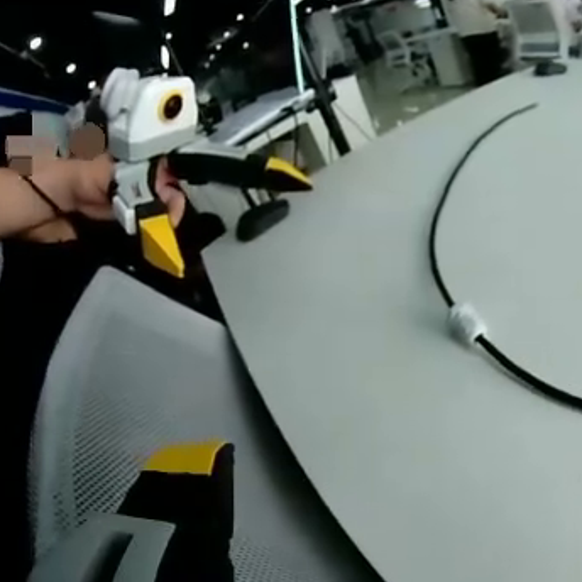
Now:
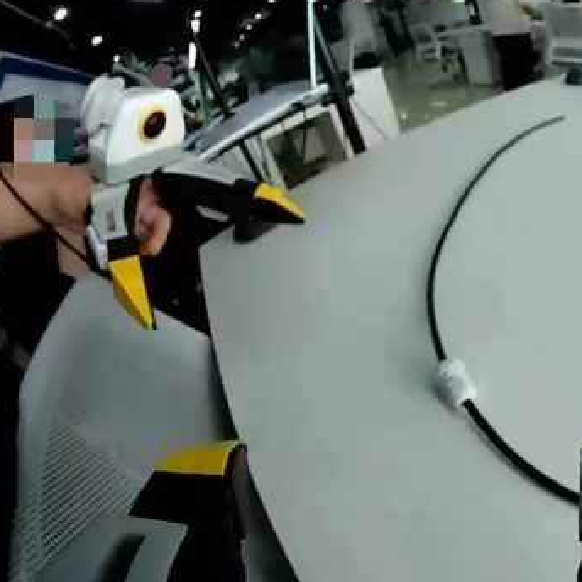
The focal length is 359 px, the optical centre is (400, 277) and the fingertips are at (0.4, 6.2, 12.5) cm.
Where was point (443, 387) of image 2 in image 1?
[457, 328]
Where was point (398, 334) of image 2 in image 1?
[408, 291]
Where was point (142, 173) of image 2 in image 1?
[161, 152]
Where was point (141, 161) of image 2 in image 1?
[160, 140]
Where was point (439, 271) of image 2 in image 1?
[438, 237]
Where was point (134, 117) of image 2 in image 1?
[154, 100]
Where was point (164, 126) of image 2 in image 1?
[181, 108]
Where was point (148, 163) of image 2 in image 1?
[166, 142]
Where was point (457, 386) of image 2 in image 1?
[469, 325]
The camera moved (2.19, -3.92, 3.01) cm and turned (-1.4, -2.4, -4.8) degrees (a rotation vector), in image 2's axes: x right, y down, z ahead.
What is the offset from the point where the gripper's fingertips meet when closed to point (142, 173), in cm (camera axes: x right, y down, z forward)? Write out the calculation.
Same point in image 1: (161, 152)
Lens distortion: too large to triangulate
Estimated depth ≈ 21.3 cm
Right of the camera ≈ -19.6 cm
Down from the camera ≈ -7.9 cm
Offset = (right, down, depth) - fingertips = (-19.6, -7.9, 21.3) - (0.4, 6.2, 12.5) = (-20.0, -14.1, 8.8) cm
Would the fingertips close on that exact spot? no
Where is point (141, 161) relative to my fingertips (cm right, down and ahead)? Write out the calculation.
Same point in image 1: (160, 140)
Lens distortion: too large to triangulate
Estimated depth ≈ 20.4 cm
Right of the camera ≈ -19.2 cm
Down from the camera ≈ -8.6 cm
Offset = (right, down, depth) - fingertips = (-19.2, -8.6, 20.4) - (0.4, 6.2, 12.5) = (-19.6, -14.8, 7.9) cm
Would the fingertips close on that exact spot? no
